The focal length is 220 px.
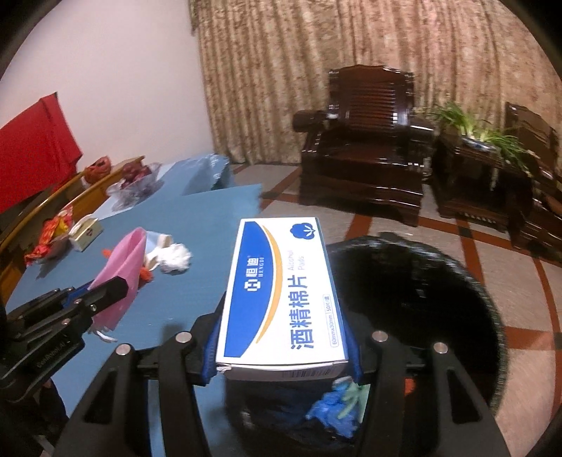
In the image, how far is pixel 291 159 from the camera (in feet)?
7.352

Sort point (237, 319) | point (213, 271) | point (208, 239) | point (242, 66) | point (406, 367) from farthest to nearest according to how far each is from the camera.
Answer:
point (242, 66)
point (208, 239)
point (213, 271)
point (237, 319)
point (406, 367)

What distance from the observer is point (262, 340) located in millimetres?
83

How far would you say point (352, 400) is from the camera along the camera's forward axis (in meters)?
0.311

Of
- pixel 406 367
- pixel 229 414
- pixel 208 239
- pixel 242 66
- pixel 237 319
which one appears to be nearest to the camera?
pixel 406 367

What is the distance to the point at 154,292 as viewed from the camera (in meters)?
0.318

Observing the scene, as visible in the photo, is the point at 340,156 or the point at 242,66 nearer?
the point at 340,156

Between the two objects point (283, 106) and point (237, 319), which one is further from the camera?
point (283, 106)

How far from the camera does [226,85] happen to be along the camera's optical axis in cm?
194.1

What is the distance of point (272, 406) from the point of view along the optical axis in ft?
0.618

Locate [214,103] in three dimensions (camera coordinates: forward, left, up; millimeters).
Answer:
(2157, 804, 1645)

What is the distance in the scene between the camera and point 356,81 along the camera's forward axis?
1309 mm

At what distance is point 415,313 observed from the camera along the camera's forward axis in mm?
286

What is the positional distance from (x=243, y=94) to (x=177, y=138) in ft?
2.809

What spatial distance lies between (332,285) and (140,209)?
71.4cm

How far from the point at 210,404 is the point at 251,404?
0.182 ft

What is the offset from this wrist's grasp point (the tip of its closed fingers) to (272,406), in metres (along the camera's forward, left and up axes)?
(0.062, 0.011, -0.152)

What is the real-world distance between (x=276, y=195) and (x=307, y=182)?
1.175ft

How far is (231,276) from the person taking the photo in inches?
4.30

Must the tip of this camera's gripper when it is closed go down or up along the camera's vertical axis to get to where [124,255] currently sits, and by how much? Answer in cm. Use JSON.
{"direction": "up", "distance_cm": 2.3}

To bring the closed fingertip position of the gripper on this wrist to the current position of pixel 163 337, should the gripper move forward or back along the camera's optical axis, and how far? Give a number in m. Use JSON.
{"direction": "forward", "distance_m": 0.119}

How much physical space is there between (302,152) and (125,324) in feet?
4.197

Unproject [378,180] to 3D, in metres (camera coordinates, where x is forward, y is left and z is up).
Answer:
(1.125, -0.559, 0.338)

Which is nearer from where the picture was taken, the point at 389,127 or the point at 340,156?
the point at 340,156

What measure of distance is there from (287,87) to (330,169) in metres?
1.219

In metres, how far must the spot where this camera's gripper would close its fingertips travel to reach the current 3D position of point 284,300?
0.033

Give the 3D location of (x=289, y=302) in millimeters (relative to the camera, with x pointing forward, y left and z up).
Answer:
(97, -4, -29)
